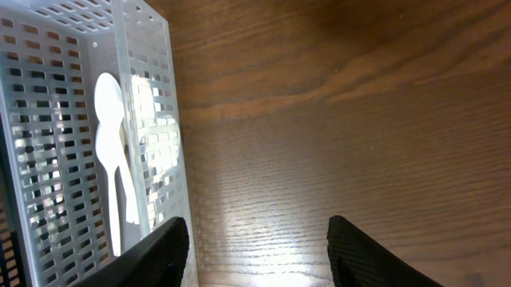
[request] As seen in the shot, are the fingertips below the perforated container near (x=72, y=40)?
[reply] Yes.
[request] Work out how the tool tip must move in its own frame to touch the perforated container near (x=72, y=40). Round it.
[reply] Left 20 cm, then up 6 cm, then forward 23 cm.
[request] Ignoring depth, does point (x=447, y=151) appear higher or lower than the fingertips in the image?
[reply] Higher.
